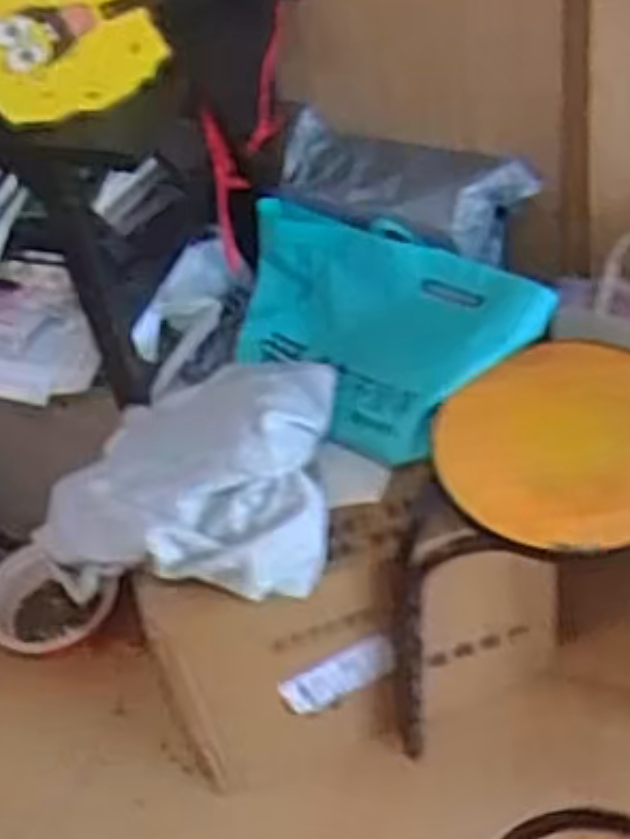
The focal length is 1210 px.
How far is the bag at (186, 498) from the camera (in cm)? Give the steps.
Endpoints: (36, 532), (328, 532)
Actual size ≈ 31.2 cm
Apparent size = 328 − 36 = 292 px
Depth = focal length × actual size / apparent size = 1210 × 31.2 / 292 = 129.3 cm
